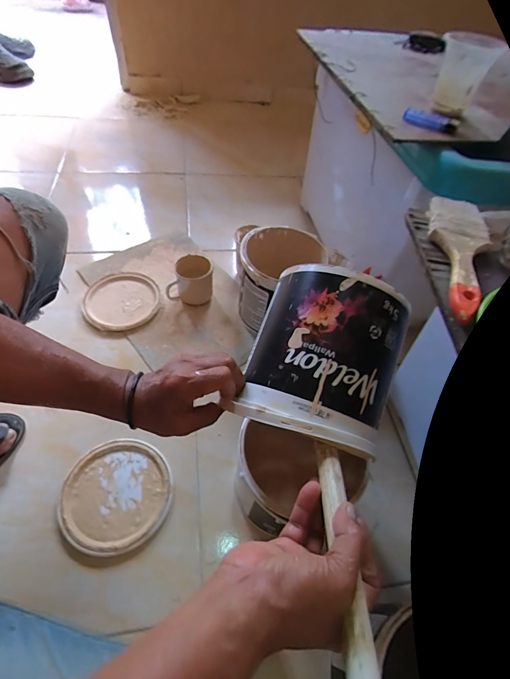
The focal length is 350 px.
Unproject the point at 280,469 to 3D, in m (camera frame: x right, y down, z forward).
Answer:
(0.039, 0.194, 0.524)

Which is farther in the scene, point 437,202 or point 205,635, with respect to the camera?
point 437,202

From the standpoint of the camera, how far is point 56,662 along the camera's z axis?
257 millimetres

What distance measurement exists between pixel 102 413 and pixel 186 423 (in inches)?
3.67

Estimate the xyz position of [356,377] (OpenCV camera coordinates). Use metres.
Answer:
(0.106, 0.040, 0.367)

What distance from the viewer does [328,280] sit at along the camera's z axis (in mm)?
393

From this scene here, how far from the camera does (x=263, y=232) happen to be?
77.4 cm

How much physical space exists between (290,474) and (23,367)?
1.210 ft

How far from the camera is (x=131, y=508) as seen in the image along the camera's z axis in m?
0.581

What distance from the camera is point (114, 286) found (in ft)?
2.843

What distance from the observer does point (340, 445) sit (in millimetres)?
350

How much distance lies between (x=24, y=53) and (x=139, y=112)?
83.0 centimetres

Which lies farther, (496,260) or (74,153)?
(74,153)

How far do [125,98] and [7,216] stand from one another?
1.399 metres

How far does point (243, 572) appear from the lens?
255 millimetres

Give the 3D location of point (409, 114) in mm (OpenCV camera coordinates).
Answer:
(235, -342, 535)

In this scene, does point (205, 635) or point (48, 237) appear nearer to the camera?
point (205, 635)

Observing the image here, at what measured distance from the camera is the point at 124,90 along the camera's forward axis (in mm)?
1553

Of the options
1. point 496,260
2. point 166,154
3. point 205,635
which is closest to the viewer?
point 205,635

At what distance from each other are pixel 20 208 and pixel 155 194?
2.466 feet

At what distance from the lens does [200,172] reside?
1216 millimetres

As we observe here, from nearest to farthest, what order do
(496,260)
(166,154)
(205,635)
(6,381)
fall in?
(205,635)
(6,381)
(496,260)
(166,154)

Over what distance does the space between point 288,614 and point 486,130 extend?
0.708 meters
